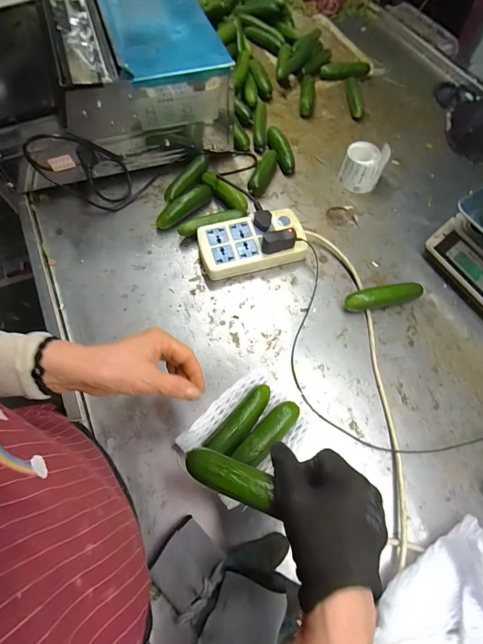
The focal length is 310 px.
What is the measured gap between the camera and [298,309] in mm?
515

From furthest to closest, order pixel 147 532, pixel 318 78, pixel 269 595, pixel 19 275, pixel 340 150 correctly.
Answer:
pixel 19 275 > pixel 318 78 > pixel 340 150 > pixel 147 532 > pixel 269 595

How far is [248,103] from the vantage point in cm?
69.0

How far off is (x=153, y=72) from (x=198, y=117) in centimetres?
10.2

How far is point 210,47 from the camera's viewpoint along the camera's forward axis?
507 millimetres

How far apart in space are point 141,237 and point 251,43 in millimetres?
633

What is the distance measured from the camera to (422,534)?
1.262 ft

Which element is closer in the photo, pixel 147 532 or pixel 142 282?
pixel 147 532

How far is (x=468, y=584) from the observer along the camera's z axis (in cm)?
34.1

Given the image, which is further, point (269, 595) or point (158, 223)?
point (158, 223)

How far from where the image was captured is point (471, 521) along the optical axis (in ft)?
1.226

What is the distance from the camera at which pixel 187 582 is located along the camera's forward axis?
342mm

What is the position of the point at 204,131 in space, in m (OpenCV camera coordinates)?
(-0.075, -0.380, 0.614)

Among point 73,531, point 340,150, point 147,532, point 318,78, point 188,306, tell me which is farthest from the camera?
point 318,78

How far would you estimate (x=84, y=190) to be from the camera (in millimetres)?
592

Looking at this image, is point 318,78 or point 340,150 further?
point 318,78

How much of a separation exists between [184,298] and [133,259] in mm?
120

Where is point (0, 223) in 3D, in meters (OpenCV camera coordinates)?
(-1.069, -0.435, 1.367)

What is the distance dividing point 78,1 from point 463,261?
0.816 meters

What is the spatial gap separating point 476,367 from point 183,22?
755 millimetres

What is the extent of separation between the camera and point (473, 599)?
13.24 inches

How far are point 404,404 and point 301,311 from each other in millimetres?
207

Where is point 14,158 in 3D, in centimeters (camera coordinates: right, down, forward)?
(-37.9, -27.3, 51.5)
